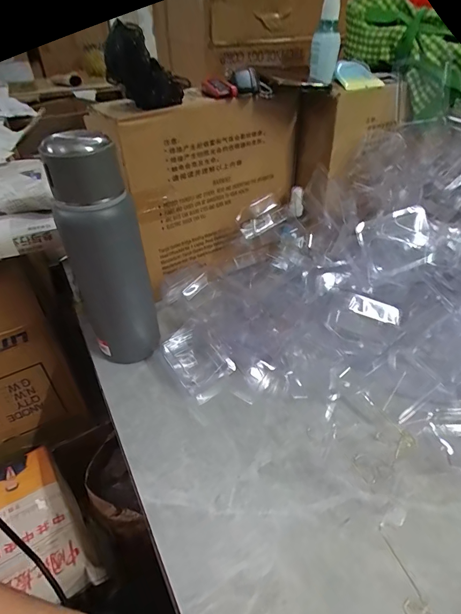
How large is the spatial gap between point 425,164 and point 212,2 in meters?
0.44

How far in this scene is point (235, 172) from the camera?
54.0 centimetres

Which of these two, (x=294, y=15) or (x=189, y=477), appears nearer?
(x=189, y=477)

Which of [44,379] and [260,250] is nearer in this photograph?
[260,250]

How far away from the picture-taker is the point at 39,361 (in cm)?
62.9

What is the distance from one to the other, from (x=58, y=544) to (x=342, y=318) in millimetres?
565

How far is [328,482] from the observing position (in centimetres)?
35.5

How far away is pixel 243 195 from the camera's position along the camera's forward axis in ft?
1.88

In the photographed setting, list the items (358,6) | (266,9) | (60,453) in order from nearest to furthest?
(358,6) → (266,9) → (60,453)

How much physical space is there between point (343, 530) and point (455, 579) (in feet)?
0.29

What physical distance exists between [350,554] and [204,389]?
22.1 cm

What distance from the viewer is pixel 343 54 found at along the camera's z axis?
58.2 cm

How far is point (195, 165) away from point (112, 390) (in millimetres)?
324

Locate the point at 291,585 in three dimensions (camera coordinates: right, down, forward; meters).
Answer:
(0.050, 0.228, 0.293)

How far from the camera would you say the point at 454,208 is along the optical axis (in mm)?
483

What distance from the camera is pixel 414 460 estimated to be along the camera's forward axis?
368 mm

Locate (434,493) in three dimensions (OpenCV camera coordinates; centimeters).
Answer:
(19.5, 17.9, 34.4)

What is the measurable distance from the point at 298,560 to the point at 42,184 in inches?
21.24

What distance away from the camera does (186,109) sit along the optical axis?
1.550 feet

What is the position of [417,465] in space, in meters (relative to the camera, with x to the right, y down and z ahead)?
(0.190, 0.161, 0.364)

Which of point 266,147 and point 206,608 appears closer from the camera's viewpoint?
point 206,608

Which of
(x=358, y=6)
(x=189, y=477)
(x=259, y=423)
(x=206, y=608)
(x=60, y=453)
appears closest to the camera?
(x=206, y=608)

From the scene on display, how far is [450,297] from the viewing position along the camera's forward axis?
1.460 feet
